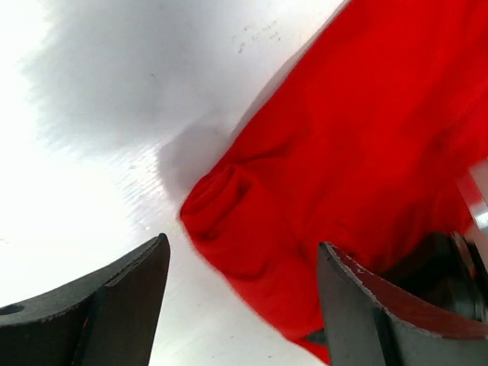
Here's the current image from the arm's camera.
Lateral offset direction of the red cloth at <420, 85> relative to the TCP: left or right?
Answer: Right.
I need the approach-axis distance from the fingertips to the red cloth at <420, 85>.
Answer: 13.5 cm.
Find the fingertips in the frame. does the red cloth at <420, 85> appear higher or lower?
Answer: Higher.
